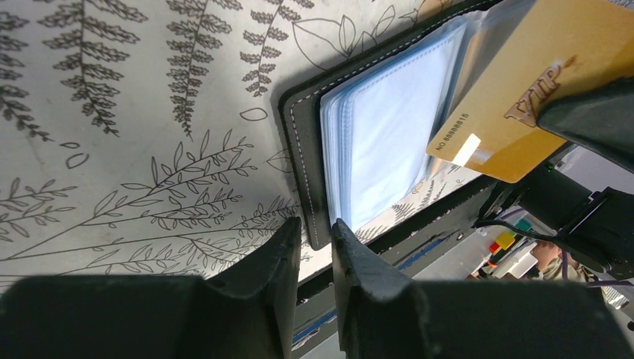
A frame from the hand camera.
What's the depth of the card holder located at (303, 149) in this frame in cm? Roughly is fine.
11 cm
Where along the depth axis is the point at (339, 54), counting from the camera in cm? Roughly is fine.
10 cm
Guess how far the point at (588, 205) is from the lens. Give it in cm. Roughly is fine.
36 cm
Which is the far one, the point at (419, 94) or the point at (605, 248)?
the point at (605, 248)
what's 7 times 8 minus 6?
50
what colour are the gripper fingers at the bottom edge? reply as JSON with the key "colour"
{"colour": "black"}
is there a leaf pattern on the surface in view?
yes, there is
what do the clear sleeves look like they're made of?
thin, flexible plastic
